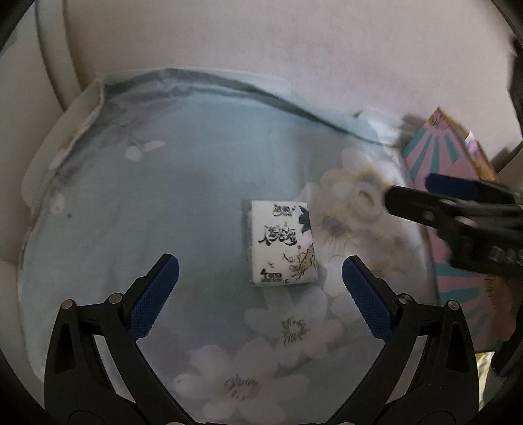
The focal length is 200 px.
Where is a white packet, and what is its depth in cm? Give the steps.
Position in the image: (281, 243)
Endpoints: (248, 245), (312, 239)
Apparent size = √((312 − 248)² + (245 − 239)²) = 64 px
Actual size ≈ 4.8 cm
Depth = focal length × actual size / apparent size = 200 × 4.8 / 64 = 15.0 cm
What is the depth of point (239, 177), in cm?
16.2
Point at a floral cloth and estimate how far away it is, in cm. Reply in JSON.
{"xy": [131, 202], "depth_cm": 13.4}
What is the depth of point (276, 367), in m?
0.100
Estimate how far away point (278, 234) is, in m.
0.145
